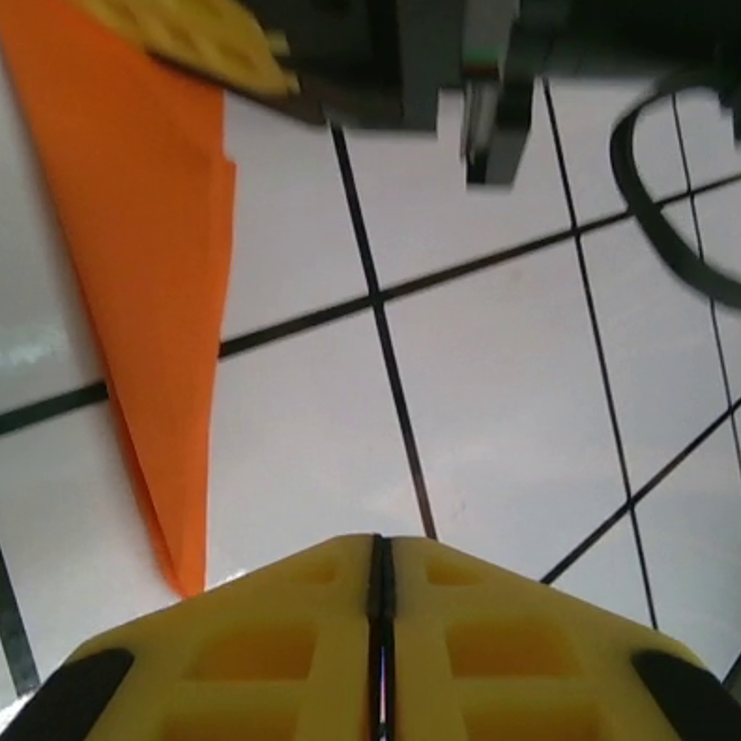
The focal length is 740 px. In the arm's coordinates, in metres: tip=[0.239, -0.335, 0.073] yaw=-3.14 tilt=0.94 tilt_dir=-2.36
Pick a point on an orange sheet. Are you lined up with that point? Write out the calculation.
Orange sheet: pixel (124, 131)
Spot straight below the gripper: (137, 514)
Error right in the image ≈ -0.009 m
Error up in the image ≈ 0.072 m
Image right, in the arm's axes = (cos(yaw), sin(yaw)) = (cos(-3.14), sin(-3.14)) = (-1.000, -0.002)
Image up, in the arm's axes = (-sin(yaw), cos(yaw)) = (0.002, -1.000)
Move = error right * image right + error up * image up = -0.009 * (-1.000, -0.002) + 0.072 * (0.002, -1.000) = (0.009, -0.072) m
Goal = tip + move = (0.239, -0.335) + (0.009, -0.072) = (0.248, -0.407) m
Distance to move = sqrt(0.009^2 + (-0.072)^2) = 0.073 m
Lined up (within 0.02 m)? 0.073 >= 0.02, so no
